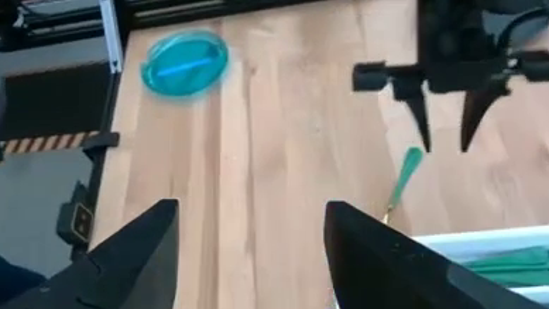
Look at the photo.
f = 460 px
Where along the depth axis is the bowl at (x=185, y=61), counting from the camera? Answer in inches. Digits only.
31.3

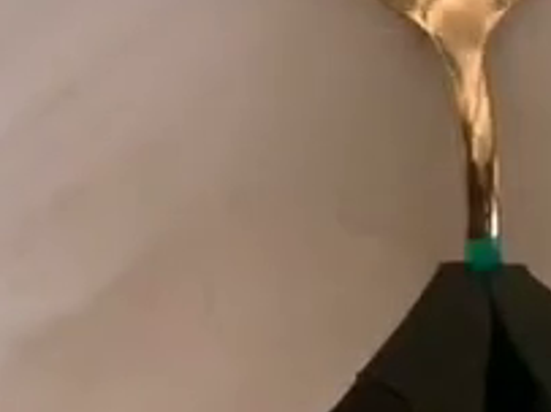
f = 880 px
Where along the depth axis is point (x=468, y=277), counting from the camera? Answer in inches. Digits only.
4.0

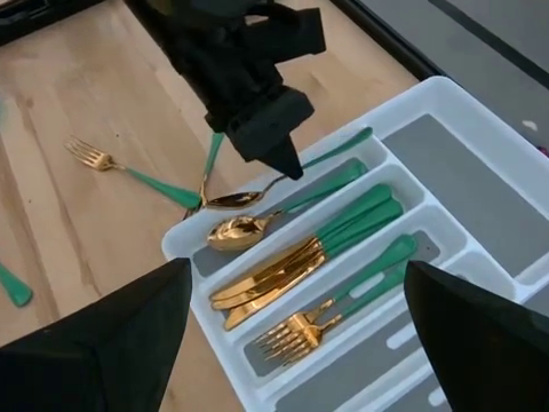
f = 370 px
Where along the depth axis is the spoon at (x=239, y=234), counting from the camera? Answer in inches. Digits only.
15.3

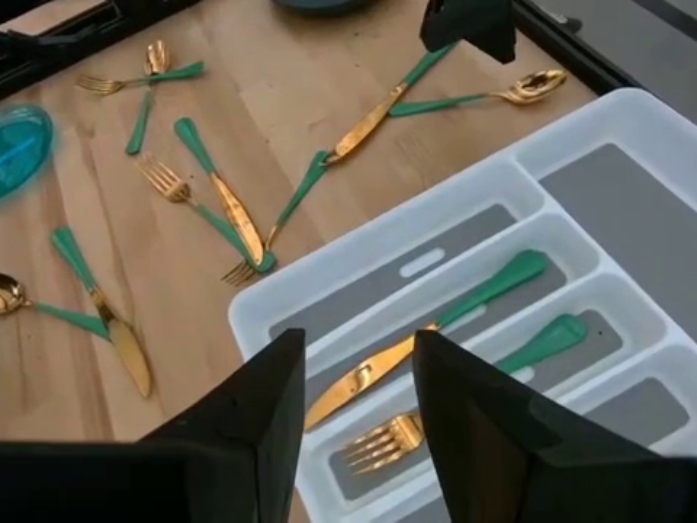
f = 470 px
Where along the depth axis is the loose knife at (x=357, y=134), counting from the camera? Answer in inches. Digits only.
19.0

